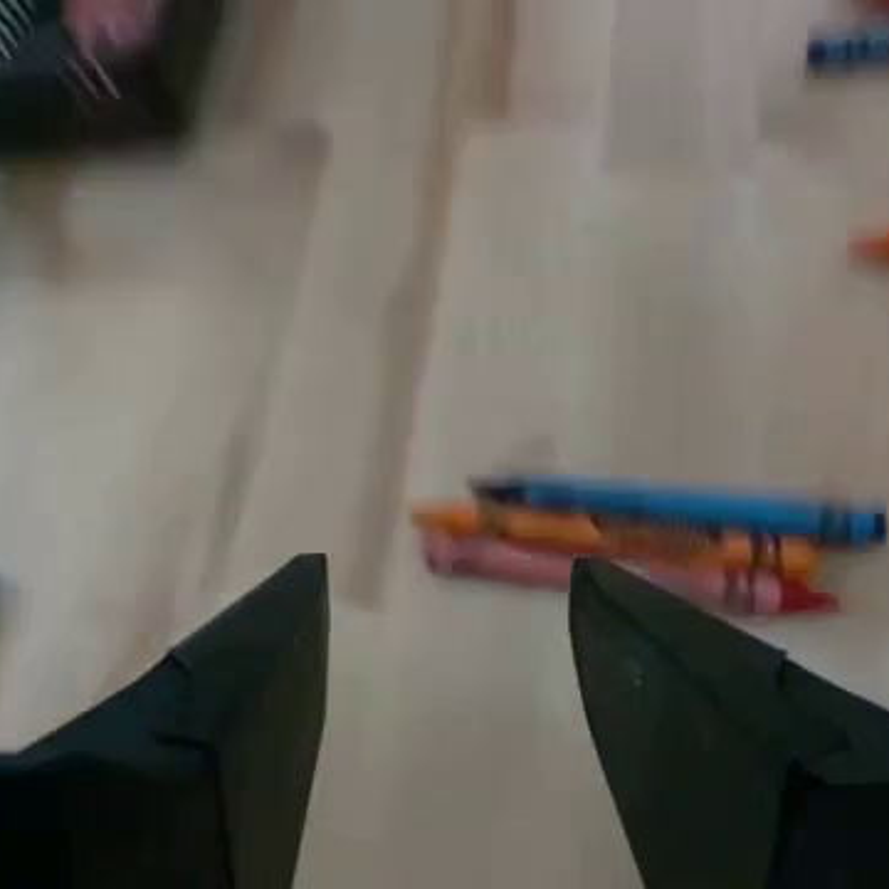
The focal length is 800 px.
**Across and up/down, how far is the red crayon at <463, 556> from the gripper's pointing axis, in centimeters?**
The alignment correction needed for the red crayon at <463, 556> in the tool frame is 0.9 cm to the right and 3.3 cm down.

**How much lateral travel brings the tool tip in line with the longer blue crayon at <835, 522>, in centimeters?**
The arm's lateral step to align the jaws with the longer blue crayon at <835, 522> is 9.1 cm to the right.

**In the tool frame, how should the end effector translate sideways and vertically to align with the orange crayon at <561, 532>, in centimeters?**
To center the orange crayon at <561, 532> on the tool axis, the gripper moves 3.2 cm to the right and 2.6 cm down.

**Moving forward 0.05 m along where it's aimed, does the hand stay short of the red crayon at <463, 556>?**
yes

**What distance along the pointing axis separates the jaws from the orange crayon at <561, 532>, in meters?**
Along the gripper's pointing direction, the orange crayon at <561, 532> lies ahead of the fingertips by 0.073 m.

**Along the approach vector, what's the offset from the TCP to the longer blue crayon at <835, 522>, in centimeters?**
Projected onto the approach axis, the distance from the fingertips to the longer blue crayon at <835, 522> comes to 6.4 cm.

